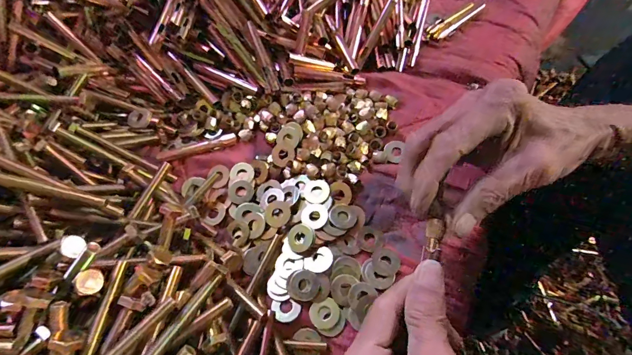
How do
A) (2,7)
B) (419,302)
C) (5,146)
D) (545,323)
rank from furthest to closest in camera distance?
(545,323) → (2,7) → (5,146) → (419,302)

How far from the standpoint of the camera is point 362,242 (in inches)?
12.59

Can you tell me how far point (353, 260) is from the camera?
1.018 feet

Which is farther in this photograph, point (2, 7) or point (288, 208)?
point (2, 7)

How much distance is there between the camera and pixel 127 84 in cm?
40.7

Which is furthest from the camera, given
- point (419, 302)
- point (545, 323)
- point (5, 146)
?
point (545, 323)

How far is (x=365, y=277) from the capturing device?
0.993 ft

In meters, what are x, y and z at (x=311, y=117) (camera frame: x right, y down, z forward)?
(-0.005, -0.061, 0.363)

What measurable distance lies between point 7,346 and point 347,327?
223 mm

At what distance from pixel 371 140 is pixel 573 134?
0.572ft

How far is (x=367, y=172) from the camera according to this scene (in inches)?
13.93

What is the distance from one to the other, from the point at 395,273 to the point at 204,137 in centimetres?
24.2

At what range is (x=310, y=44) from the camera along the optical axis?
1.281 ft

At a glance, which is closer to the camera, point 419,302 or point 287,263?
point 419,302

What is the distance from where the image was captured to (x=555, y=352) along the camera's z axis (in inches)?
24.58

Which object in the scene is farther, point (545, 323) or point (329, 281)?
point (545, 323)

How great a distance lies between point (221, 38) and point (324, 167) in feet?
0.61

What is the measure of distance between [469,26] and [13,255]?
50.6cm

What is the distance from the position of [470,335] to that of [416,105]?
473 millimetres

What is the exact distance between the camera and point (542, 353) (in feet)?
2.06

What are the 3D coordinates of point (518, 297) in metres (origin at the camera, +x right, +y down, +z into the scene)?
(0.384, 0.227, 0.679)

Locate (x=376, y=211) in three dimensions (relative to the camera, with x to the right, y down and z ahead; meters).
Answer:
(0.057, 0.032, 0.336)

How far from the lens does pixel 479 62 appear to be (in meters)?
0.41
